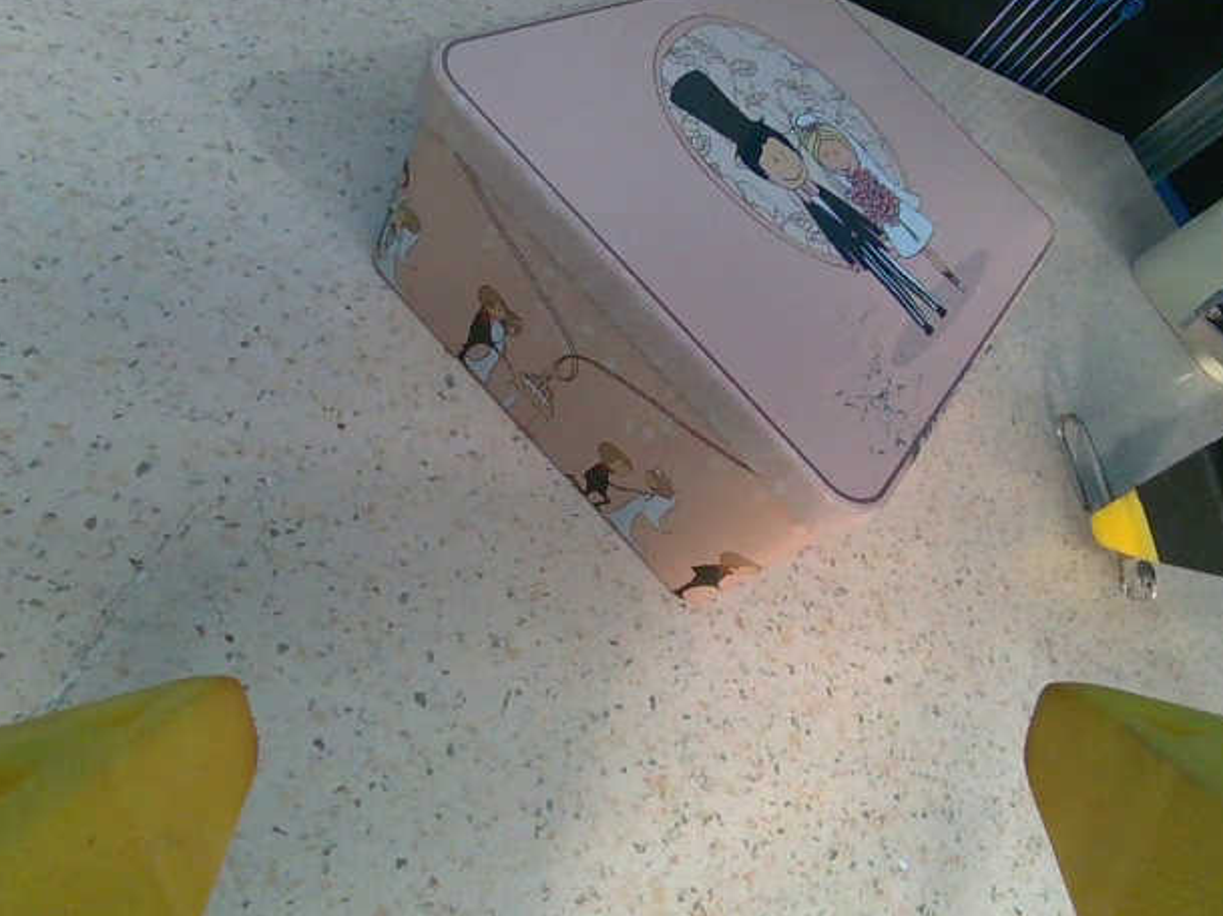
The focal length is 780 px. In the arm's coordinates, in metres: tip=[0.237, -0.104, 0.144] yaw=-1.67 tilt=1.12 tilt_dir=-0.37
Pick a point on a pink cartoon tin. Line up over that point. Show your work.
Pink cartoon tin: at (748, 217)
Spot straight below the gripper: (376, 836)
Error right in the image ≈ 0.063 m
Error up in the image ≈ 0.170 m
Image right, in the arm's axes = (cos(yaw), sin(yaw)) = (cos(-1.67), sin(-1.67)) = (-0.099, -0.995)
Image up, in the arm's axes = (-sin(yaw), cos(yaw)) = (0.995, -0.099)
Move = error right × image right + error up × image up = 0.063 × (-0.099, -0.995) + 0.170 × (0.995, -0.099) = (0.163, -0.080) m
Goal = tip + move = (0.237, -0.104) + (0.163, -0.080) = (0.400, -0.184) m
Length of the move = √(0.163² + (-0.080)²) = 0.182 m
Lined up before moving (within 0.02 m)? 0.182 ≥ 0.02, so no
